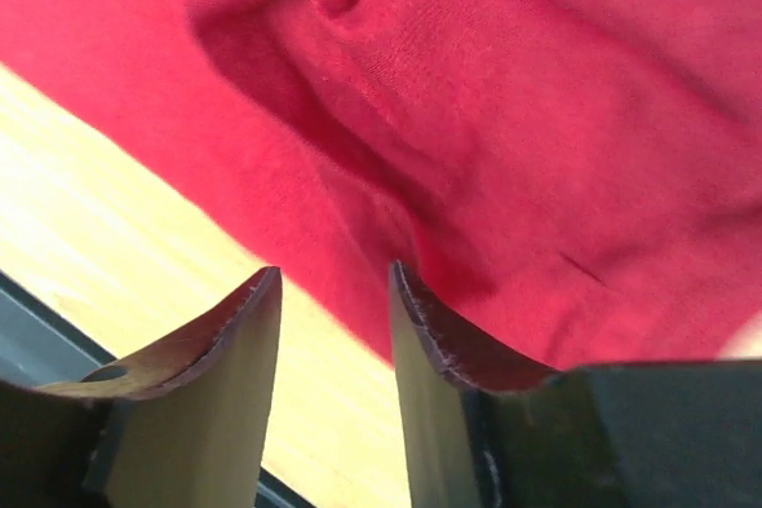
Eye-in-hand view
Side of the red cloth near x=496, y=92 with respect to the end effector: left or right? Right
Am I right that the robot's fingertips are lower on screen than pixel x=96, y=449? No
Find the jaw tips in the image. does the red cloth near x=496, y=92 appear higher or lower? Higher
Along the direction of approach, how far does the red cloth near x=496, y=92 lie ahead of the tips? Around 4.0 cm
